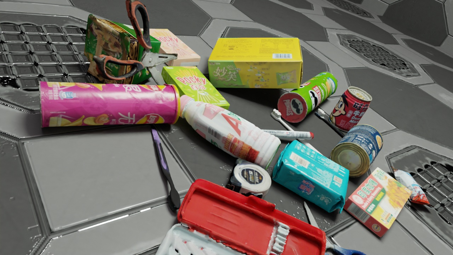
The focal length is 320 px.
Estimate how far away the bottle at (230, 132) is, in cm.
57.9
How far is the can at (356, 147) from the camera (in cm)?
66.0
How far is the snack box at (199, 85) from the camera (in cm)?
69.4
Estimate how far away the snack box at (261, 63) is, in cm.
78.1
